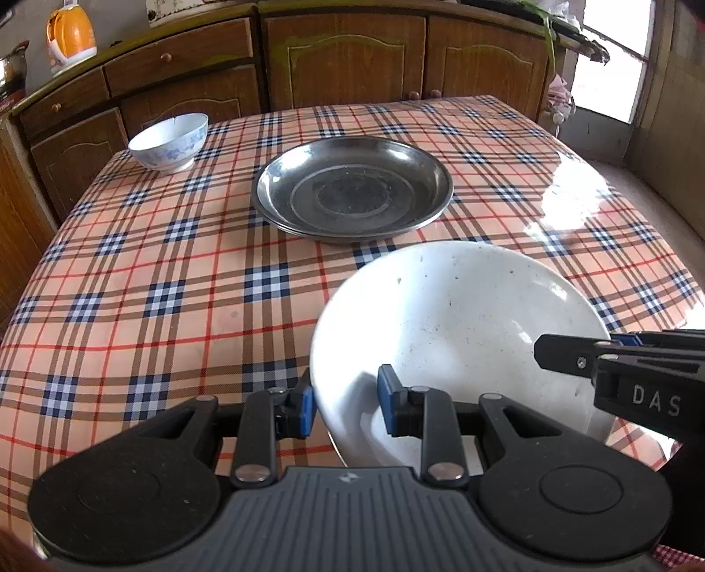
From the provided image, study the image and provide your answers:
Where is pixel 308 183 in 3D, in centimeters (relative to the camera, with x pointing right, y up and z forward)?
(-5.1, 13.9, 37.4)

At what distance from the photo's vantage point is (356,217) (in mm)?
329

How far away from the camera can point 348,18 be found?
21.02 inches

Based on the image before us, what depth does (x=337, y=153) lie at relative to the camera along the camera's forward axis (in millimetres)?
398

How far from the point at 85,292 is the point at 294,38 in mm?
665

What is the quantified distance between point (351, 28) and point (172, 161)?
0.517 m

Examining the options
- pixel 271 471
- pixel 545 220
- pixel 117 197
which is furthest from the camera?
pixel 117 197

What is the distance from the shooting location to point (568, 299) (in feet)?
0.500

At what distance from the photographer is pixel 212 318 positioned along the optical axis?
259 mm

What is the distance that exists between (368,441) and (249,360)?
130 millimetres

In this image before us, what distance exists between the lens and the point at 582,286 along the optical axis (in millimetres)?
273

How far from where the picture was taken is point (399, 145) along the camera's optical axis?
1.259 feet

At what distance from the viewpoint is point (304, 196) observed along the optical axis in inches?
13.99

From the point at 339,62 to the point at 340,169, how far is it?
1.471 feet

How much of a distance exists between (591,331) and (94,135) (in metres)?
1.036

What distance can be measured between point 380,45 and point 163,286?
702 mm

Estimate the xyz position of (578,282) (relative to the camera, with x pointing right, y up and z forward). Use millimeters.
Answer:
(232, 17, 276)

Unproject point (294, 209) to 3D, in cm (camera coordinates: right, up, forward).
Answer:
(-6.1, 9.6, 33.8)

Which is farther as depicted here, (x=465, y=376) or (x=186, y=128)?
(x=186, y=128)

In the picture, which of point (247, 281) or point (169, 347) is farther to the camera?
point (247, 281)

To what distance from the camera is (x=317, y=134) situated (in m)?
0.478

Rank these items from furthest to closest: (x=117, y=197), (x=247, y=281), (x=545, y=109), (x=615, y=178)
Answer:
(x=615, y=178) → (x=545, y=109) → (x=117, y=197) → (x=247, y=281)

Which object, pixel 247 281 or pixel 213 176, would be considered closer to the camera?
pixel 247 281
